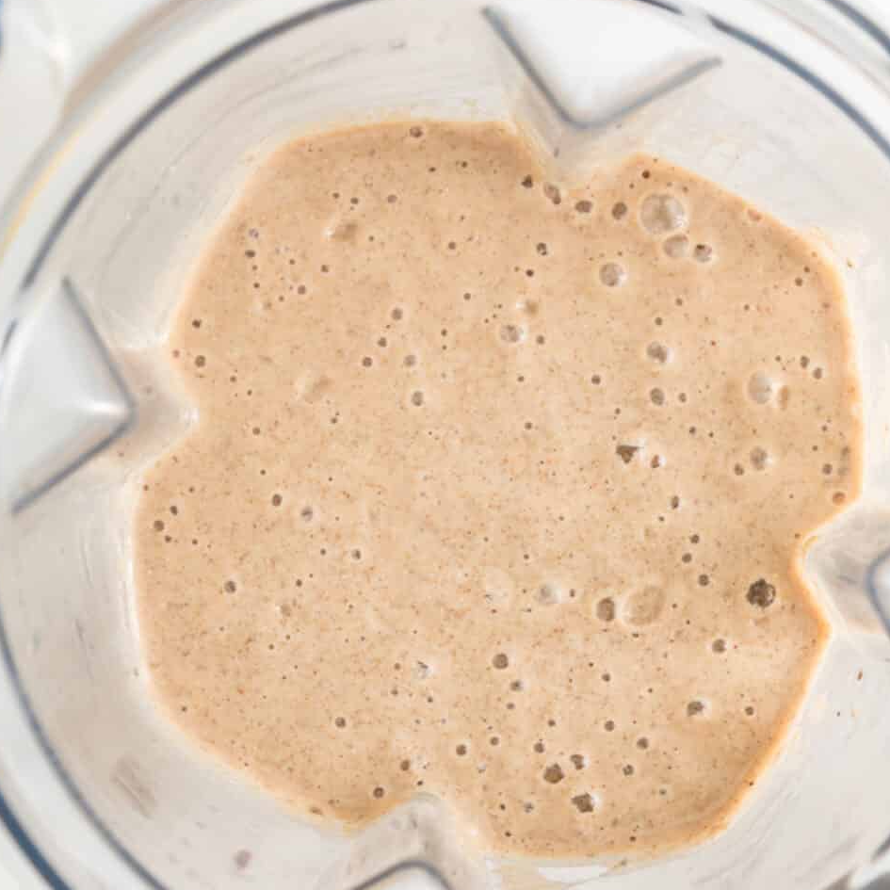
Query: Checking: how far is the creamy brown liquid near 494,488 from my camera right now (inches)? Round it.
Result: 17 in.
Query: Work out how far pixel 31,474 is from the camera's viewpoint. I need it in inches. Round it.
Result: 17 in.
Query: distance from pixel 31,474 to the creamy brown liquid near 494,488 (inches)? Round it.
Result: 3 in.
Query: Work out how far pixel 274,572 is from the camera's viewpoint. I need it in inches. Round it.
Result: 17 in.
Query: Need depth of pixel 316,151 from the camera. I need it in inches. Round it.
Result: 17 in.
